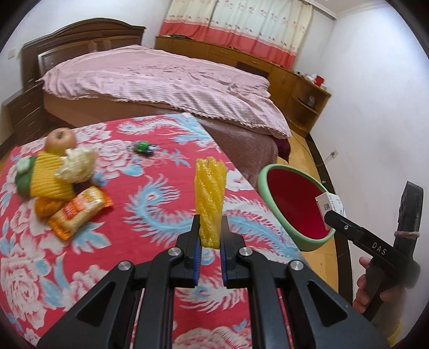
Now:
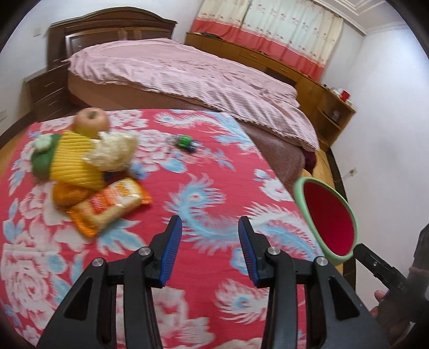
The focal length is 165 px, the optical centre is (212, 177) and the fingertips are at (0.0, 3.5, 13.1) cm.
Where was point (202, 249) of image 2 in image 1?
[159, 242]
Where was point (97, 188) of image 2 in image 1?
[69, 198]
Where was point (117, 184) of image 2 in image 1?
[83, 193]
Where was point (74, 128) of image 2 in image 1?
[47, 149]
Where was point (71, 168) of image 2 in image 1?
[46, 184]
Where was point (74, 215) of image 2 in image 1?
[53, 224]
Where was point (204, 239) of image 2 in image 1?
[160, 233]
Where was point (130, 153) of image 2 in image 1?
[91, 165]
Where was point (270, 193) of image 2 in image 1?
[228, 184]
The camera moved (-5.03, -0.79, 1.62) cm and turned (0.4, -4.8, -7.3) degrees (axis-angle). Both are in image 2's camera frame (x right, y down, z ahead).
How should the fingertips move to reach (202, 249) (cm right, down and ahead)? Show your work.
Same point in image 1: (159, 242)
Lens distortion: too large to triangulate
Depth by eye ≈ 17.9 cm
Right of the camera ≈ -1.2 cm
Down from the camera ≈ 8.3 cm
From the fingertips = (right, down, depth) - fingertips = (-1.2, 8.3, 17.9) - (0.0, 3.5, 13.1) = (-1.2, 4.8, 4.8) cm
If I closed now, would that point be between the fingertips? no
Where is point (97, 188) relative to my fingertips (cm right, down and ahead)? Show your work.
Same point in image 1: (69, 198)
Lens distortion: too large to triangulate
Depth by eye ≈ 17.0 cm
Right of the camera ≈ -14.3 cm
Down from the camera ≈ 1.3 cm
From the fingertips = (right, down, depth) - fingertips = (-14.3, 1.3, 17.0) - (0.0, 3.5, 13.1) = (-14.3, -2.2, 3.9) cm
If I closed now, would that point be between the fingertips? no
